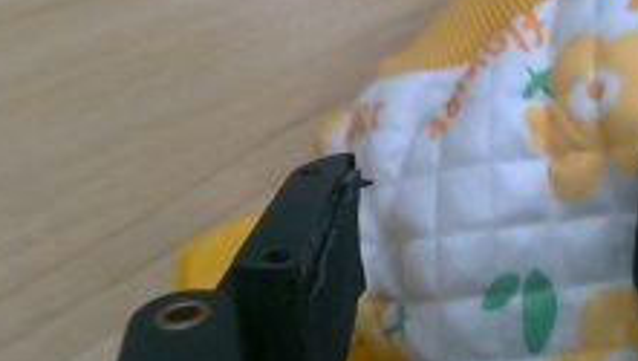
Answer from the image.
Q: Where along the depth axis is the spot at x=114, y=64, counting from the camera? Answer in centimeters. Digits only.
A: 19.2
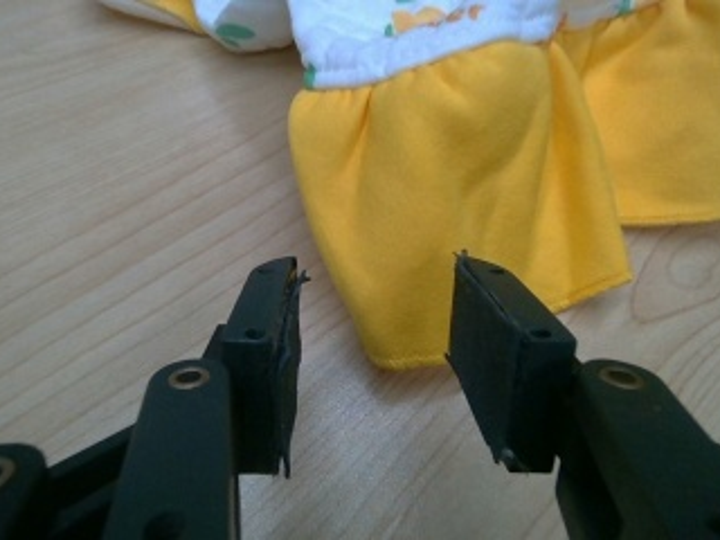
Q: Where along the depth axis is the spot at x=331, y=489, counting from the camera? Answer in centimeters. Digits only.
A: 11.6
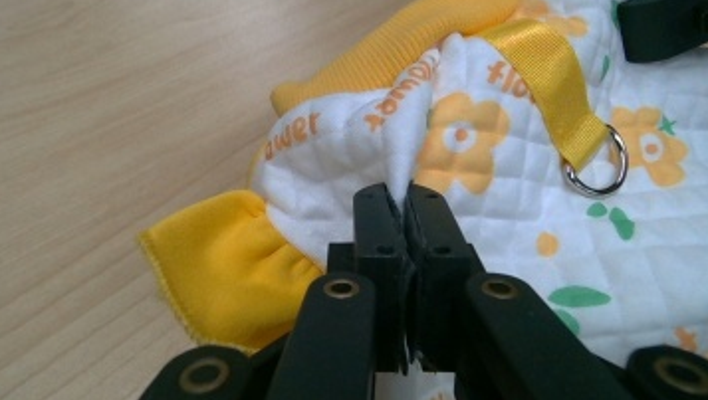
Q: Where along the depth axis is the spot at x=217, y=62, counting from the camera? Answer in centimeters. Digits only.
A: 22.7
